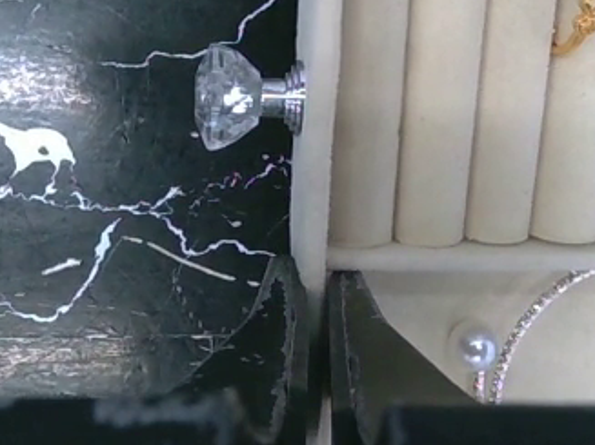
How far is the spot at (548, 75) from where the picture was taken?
19.0 centimeters.

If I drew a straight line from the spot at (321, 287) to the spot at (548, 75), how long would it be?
10.4 centimeters.

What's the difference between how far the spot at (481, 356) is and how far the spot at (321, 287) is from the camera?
8.5 centimeters.

